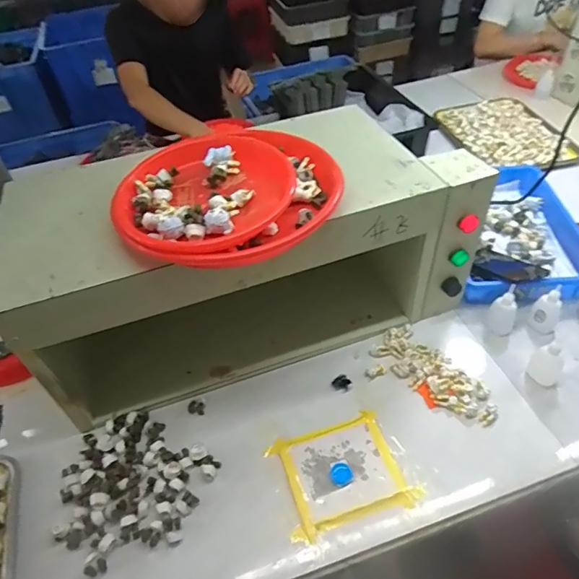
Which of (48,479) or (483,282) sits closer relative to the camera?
(48,479)

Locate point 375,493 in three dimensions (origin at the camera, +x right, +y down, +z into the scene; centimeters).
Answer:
(11.7, 27.8, 62.3)

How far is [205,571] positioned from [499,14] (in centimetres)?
191.4

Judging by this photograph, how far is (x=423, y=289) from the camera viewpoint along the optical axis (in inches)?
30.93

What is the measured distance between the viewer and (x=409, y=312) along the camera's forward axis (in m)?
0.824

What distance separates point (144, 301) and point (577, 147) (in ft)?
3.817

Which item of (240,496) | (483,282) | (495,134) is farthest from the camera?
(495,134)

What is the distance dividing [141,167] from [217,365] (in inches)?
13.59

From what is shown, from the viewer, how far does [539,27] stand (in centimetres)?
164.3

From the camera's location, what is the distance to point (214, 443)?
26.96 inches

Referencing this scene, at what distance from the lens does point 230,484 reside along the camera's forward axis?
64.7cm

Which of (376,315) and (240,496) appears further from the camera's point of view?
(376,315)

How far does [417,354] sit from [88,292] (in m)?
0.510

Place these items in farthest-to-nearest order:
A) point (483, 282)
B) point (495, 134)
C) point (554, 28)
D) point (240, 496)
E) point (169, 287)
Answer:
point (554, 28) > point (495, 134) > point (483, 282) > point (240, 496) > point (169, 287)

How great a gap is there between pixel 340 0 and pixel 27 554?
109.94 inches

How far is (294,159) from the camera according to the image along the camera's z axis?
0.648 meters

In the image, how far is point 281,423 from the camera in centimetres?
69.9

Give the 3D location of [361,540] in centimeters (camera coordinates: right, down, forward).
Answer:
(9.2, 32.1, 58.5)

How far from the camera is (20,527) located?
0.619 m

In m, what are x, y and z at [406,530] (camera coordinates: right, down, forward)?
(0.151, 0.311, 0.590)

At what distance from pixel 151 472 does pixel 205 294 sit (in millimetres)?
279

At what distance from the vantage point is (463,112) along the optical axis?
1310 mm
